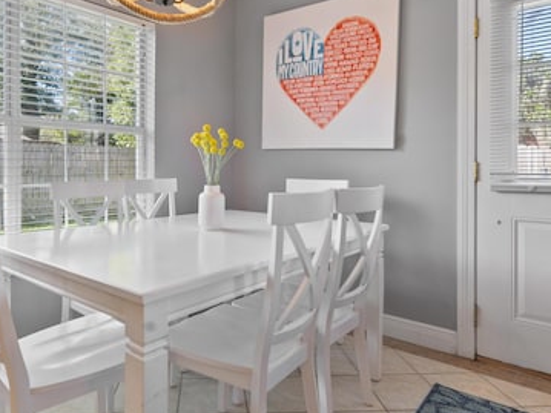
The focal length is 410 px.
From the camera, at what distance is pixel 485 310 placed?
247cm

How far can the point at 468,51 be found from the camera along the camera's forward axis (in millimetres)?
2348

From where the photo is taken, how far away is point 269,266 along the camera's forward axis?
1.29 meters

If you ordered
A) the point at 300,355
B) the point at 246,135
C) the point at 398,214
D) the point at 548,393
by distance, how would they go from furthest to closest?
the point at 246,135 > the point at 398,214 > the point at 548,393 > the point at 300,355

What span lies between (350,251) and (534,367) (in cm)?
122

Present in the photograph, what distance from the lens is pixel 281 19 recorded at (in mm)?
2991

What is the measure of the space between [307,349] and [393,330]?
1394 millimetres

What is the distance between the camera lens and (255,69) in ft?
10.5

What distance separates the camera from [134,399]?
108cm

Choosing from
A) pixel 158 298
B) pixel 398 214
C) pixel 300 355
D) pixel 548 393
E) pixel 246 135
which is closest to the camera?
pixel 158 298

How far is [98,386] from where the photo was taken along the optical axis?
1.27 metres

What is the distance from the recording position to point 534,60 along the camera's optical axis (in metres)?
2.24

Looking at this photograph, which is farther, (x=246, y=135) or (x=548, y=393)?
(x=246, y=135)

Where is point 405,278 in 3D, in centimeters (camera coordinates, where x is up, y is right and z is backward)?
(-43, 78, -270)

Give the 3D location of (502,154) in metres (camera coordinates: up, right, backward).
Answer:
(0.29, 1.20, -2.34)

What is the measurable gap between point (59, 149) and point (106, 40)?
2.49ft

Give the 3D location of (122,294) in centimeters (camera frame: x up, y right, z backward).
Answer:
(-22, -40, -106)

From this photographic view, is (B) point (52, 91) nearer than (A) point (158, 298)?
No

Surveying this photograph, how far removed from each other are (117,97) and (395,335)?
2.31 metres

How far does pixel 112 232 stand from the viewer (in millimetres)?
1831

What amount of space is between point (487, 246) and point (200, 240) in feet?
5.31

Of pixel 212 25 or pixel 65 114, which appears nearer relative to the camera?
pixel 65 114

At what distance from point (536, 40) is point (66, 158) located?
8.63 ft
